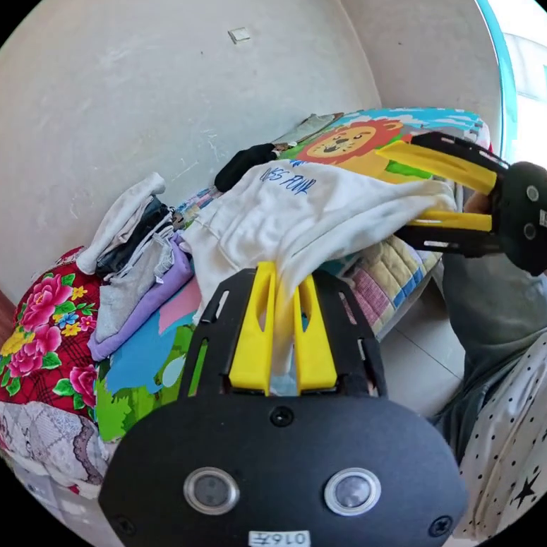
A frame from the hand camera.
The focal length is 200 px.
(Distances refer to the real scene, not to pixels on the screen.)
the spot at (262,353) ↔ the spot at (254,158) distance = 103cm.
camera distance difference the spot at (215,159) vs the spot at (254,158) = 29cm.
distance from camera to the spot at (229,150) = 120cm.
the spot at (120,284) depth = 68cm.
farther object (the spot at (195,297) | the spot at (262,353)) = The spot at (195,297).
